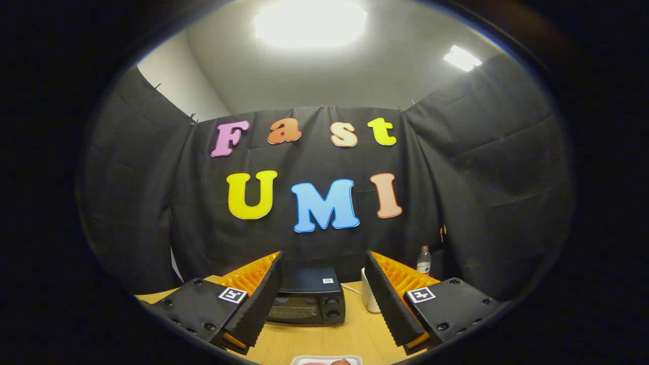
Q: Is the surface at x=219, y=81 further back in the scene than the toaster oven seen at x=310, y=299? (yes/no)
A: Yes.
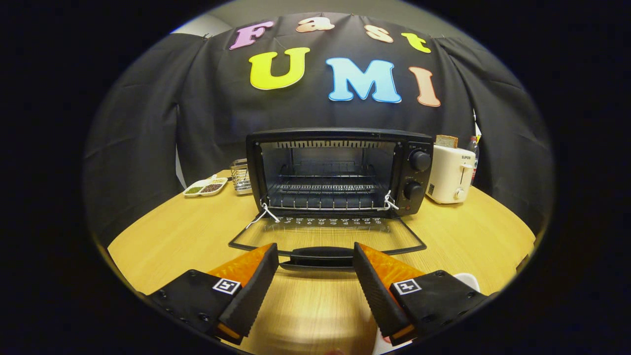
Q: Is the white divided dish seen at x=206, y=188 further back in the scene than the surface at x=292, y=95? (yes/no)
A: No.
